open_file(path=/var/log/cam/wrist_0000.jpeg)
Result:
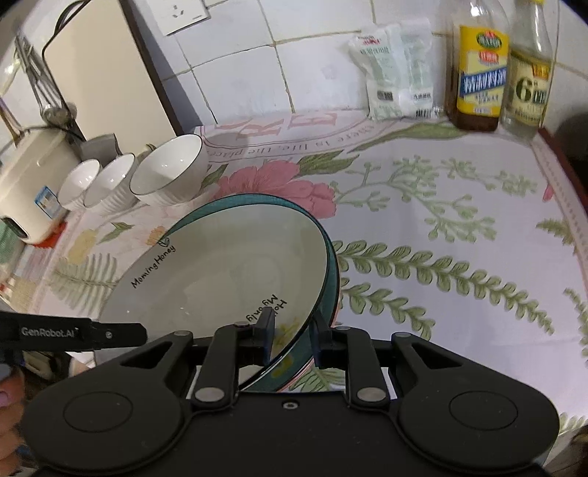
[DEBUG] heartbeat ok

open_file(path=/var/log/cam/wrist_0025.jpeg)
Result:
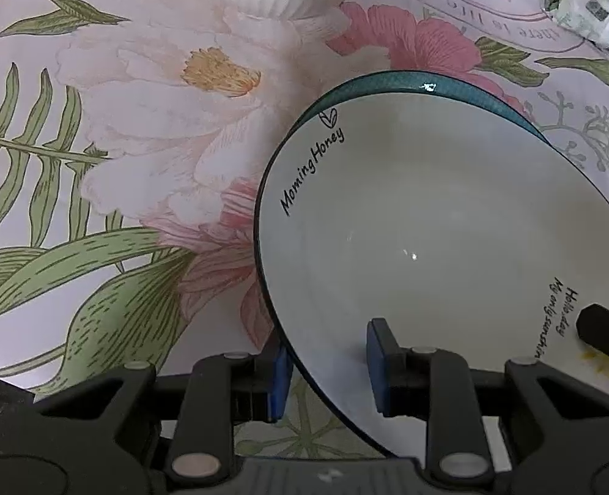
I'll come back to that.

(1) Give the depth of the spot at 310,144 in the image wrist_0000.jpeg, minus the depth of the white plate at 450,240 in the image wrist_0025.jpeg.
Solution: 14.4 centimetres.
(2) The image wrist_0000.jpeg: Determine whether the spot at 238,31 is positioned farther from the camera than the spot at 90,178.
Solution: No.
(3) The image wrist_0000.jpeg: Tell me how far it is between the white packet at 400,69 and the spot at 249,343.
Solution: 36.2 centimetres.
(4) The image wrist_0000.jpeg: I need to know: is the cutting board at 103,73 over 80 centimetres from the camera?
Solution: No.
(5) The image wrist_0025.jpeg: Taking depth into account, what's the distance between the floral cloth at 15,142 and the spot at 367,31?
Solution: 23.1 centimetres.
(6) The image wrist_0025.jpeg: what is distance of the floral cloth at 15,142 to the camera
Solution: 20.4 centimetres.
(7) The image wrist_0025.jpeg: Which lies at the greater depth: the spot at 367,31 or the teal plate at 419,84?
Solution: The spot at 367,31.
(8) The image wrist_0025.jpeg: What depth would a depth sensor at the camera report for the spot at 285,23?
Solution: 26.8 centimetres.
